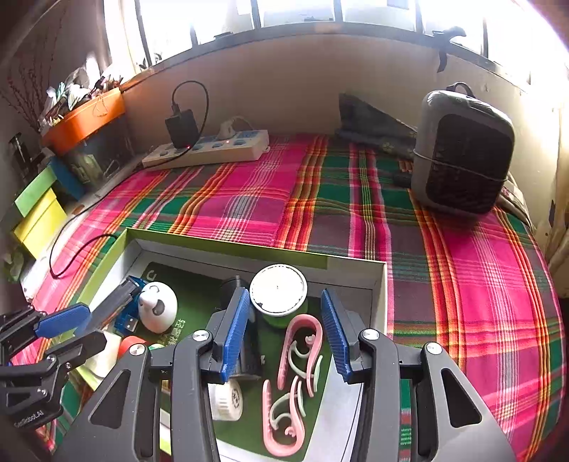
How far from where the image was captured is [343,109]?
0.318 metres

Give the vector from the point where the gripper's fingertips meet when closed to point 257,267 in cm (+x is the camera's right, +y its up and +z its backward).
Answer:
(-2.0, 1.5, -3.3)

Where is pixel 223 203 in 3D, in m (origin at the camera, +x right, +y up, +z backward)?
(-0.068, 0.040, -0.243)

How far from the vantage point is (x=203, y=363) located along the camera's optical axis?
0.066 m

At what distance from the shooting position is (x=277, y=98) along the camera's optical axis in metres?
0.337

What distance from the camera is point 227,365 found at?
6.8cm

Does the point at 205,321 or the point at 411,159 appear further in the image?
the point at 411,159

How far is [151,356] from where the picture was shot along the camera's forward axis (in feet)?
0.213

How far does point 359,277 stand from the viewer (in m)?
0.140

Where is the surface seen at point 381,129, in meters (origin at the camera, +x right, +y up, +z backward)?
(0.157, 0.175, -0.293)

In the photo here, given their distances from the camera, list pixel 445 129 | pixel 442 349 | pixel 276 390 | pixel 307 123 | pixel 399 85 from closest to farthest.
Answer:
pixel 442 349, pixel 276 390, pixel 445 129, pixel 399 85, pixel 307 123

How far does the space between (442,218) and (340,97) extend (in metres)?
0.252

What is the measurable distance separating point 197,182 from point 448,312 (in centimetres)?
33.8

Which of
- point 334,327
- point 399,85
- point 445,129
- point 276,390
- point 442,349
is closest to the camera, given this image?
point 442,349

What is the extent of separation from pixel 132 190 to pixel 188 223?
0.687 ft

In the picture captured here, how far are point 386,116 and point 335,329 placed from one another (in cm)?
32.1

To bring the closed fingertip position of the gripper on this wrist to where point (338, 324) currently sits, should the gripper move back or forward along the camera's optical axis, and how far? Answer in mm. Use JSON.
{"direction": "back", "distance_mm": 44}

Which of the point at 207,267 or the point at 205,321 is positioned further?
the point at 207,267

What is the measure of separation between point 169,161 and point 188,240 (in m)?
0.268

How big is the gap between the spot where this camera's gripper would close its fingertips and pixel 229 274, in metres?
0.064

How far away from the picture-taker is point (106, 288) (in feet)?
0.540

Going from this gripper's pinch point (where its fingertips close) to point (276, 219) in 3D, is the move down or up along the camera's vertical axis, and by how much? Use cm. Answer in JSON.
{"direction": "up", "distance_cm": 5.5}

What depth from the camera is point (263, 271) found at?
136 millimetres

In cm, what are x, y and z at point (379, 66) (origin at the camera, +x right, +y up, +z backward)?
(15.6, 27.9, -24.6)

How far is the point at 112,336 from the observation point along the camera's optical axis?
0.123 meters

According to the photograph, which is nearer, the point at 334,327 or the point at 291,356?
the point at 334,327

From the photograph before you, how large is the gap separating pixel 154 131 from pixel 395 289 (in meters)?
0.586
